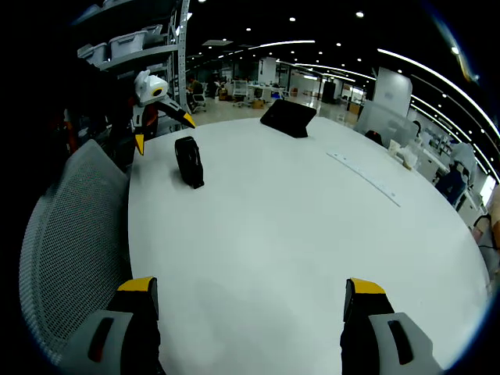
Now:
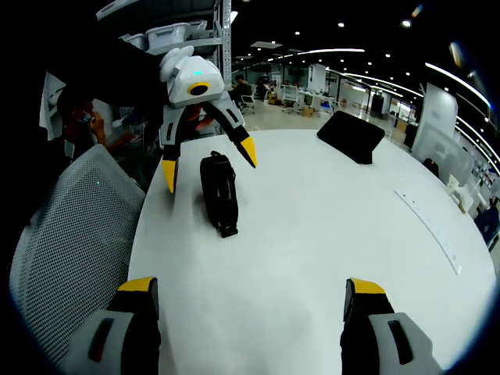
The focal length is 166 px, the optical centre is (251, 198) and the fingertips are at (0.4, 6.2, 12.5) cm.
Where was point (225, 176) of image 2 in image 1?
[194, 148]
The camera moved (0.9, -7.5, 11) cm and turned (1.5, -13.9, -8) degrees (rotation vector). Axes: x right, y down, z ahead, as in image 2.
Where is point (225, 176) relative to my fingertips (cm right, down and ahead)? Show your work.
Match in image 1: (194, 148)
Lens distortion: too large to triangulate
Depth ≈ 21.3 cm
Right of the camera = (x − centre x) × depth ÷ focal length = (225 − 251) × 21.3 ÷ 166 = -3.3 cm
Down from the camera = (y − centre y) × depth ÷ focal length = (176 − 198) × 21.3 ÷ 166 = -2.8 cm
Offset = (right, down, depth) − fingertips = (-3.3, -2.8, 21.3) − (0.4, 6.2, 12.5) = (-3.7, -9.0, 8.8) cm
Between the fingers? no
